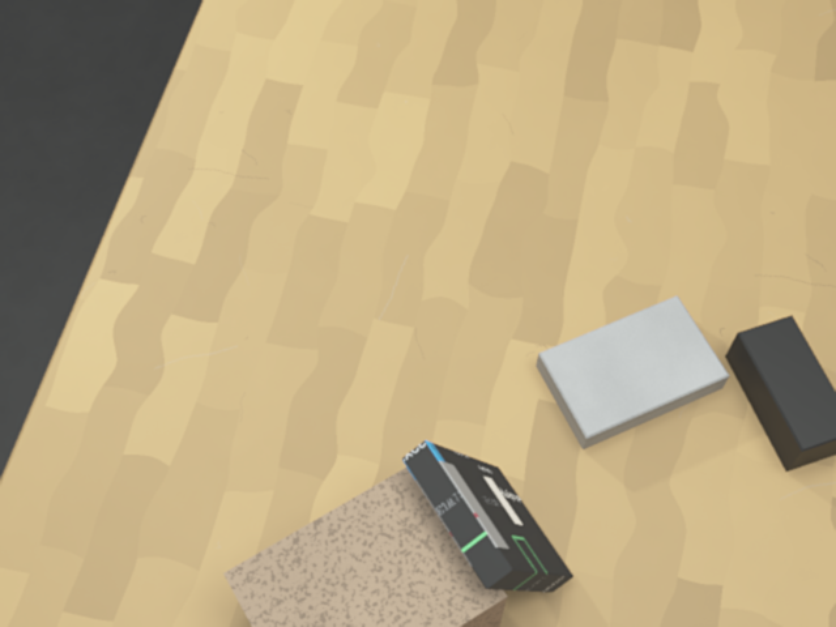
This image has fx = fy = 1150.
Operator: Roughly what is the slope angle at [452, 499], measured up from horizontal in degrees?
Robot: 25°
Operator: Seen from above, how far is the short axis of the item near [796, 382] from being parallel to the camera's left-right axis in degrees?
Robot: 19°
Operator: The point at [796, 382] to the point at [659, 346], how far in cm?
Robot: 6 cm
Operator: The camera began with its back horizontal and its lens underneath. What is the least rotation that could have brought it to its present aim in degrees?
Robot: 29°
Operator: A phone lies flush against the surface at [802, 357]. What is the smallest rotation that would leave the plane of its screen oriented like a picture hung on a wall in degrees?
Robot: 90°
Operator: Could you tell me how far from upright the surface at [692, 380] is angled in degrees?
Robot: 89°
